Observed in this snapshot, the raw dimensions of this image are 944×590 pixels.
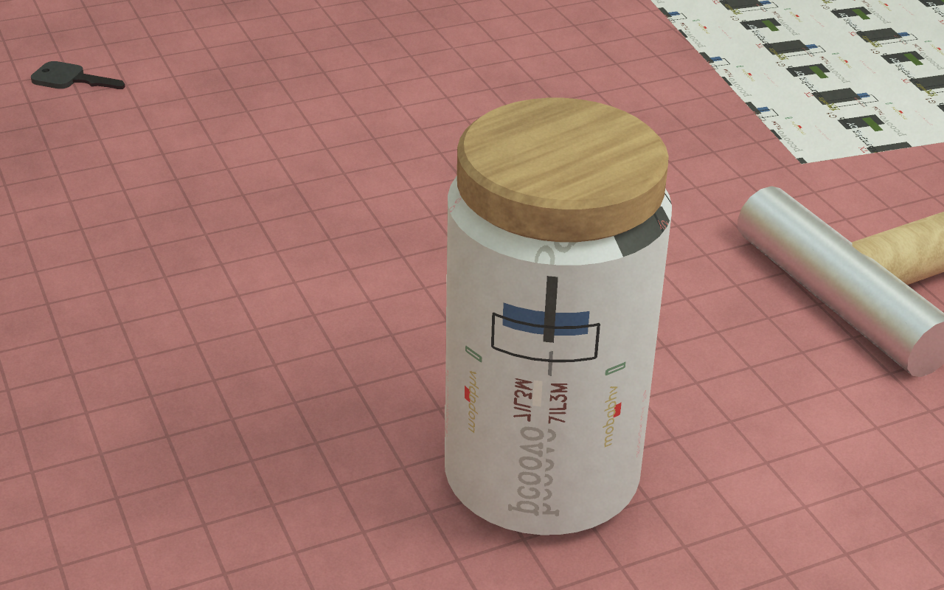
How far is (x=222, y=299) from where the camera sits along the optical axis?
0.622 m

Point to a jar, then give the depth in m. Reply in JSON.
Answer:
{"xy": [552, 311], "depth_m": 0.449}

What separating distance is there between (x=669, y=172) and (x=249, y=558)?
1.008 ft

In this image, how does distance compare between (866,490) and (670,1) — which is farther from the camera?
(670,1)

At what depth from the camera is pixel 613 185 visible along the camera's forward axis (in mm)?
438

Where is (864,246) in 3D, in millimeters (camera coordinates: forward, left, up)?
(617, -164, 20)

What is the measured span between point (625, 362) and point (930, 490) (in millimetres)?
144

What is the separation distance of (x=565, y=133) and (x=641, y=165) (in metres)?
0.029

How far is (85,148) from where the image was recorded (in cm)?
71.8

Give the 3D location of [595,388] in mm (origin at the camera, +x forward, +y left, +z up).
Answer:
(471, -39, -30)

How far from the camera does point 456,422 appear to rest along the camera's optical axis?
50.2 cm

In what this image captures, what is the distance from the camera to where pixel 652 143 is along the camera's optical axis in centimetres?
45.8

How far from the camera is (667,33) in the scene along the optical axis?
83.0 centimetres

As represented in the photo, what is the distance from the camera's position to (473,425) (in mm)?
492

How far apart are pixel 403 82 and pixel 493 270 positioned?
0.347 metres

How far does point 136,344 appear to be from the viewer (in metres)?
0.596

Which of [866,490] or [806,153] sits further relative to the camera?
[806,153]

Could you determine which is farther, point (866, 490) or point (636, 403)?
point (866, 490)
